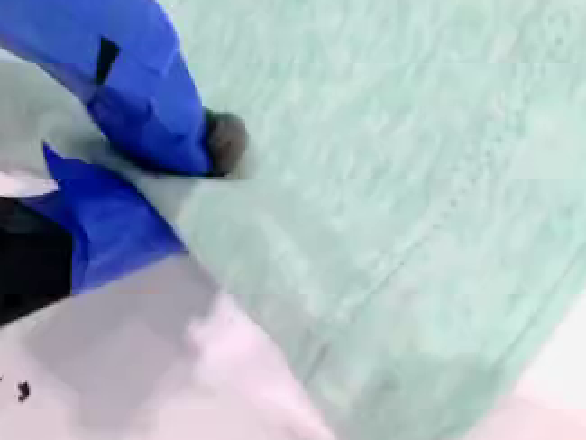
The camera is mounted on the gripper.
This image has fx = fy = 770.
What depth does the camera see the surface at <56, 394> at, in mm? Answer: Around 130 mm.
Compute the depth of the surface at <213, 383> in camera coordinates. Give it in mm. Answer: Around 119 mm.
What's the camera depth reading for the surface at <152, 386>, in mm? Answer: Around 123 mm.
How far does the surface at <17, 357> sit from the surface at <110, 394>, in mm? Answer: Around 21 mm.
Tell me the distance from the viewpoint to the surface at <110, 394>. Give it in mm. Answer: Around 126 mm.
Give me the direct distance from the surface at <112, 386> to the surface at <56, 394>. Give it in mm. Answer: Around 11 mm.
